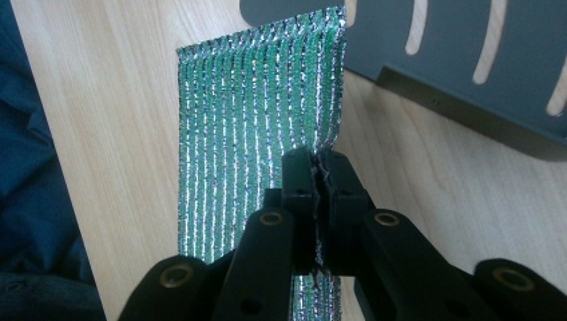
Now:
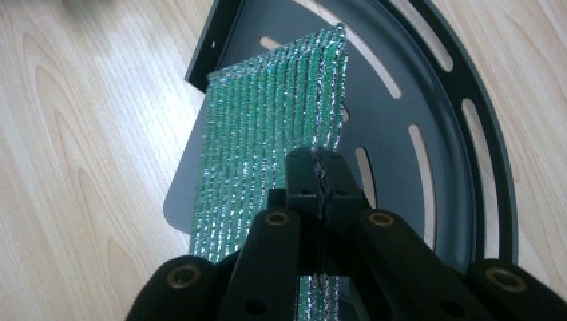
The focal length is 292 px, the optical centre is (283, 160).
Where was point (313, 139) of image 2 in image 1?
moved
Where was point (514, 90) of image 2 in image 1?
out of view
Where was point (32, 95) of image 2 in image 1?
out of view
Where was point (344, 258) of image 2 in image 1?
on the gripper
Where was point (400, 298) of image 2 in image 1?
on the gripper
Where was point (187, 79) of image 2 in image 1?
out of view
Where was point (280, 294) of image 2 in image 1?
on the gripper
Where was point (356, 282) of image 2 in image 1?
on the gripper
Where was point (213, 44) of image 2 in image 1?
out of view
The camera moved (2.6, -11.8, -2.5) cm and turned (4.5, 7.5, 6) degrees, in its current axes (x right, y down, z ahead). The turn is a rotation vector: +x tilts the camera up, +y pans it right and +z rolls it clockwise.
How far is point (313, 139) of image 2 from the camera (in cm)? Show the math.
In image 1: it moved, so can't triangulate
Depth ≈ 11.2 cm
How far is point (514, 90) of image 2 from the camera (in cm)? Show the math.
In image 1: out of view, so can't triangulate
Depth ≈ 20.1 cm
